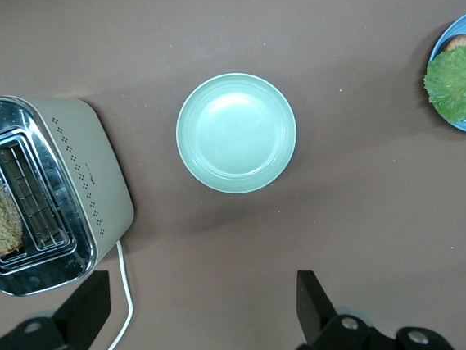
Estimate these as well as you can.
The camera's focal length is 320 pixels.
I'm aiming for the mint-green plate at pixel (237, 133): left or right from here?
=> right
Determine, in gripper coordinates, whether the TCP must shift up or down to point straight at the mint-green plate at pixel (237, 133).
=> up
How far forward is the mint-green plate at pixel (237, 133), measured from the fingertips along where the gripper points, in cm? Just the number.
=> 38.7
